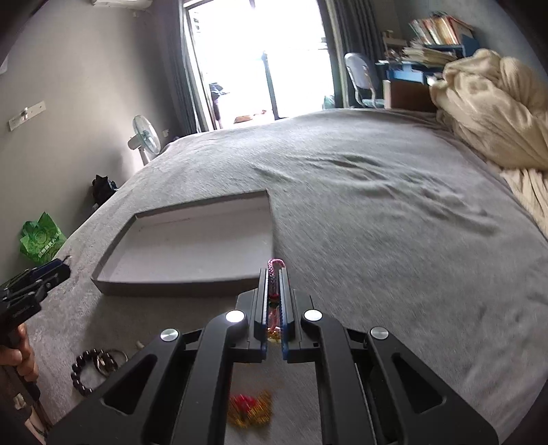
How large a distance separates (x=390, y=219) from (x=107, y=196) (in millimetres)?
1658

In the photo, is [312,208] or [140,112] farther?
[140,112]

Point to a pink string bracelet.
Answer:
[275, 265]

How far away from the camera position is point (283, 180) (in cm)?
45.1

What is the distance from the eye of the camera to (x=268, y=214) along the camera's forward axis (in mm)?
361

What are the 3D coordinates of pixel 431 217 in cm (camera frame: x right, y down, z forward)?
(27.4, -1.2, 28.5)

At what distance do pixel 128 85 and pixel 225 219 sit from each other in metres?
2.196

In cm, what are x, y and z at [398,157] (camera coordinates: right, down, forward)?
(35.0, -18.4, 48.4)

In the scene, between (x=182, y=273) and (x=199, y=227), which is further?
(x=199, y=227)

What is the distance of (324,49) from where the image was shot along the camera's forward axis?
1751 mm

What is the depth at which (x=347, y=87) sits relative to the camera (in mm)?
1797

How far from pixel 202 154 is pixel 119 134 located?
146.3 cm

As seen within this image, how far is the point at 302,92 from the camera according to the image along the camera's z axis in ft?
7.357

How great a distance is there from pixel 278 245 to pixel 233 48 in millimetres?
2967

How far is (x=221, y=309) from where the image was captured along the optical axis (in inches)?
8.92

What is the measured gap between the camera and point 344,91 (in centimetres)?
191.1

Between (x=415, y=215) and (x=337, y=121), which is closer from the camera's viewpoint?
(x=415, y=215)

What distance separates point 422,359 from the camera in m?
0.133
